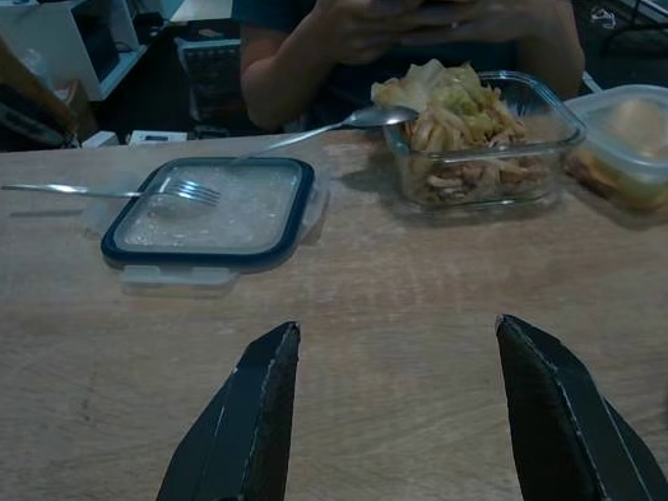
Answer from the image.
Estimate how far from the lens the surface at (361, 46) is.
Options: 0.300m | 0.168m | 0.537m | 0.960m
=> 0.537m
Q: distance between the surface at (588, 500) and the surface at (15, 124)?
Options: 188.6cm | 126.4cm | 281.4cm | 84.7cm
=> 188.6cm
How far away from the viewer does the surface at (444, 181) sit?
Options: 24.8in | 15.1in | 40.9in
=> 15.1in
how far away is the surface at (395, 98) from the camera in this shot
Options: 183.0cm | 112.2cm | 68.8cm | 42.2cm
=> 42.2cm
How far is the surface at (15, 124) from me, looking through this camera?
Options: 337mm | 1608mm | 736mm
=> 1608mm
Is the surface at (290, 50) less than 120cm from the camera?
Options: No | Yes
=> Yes
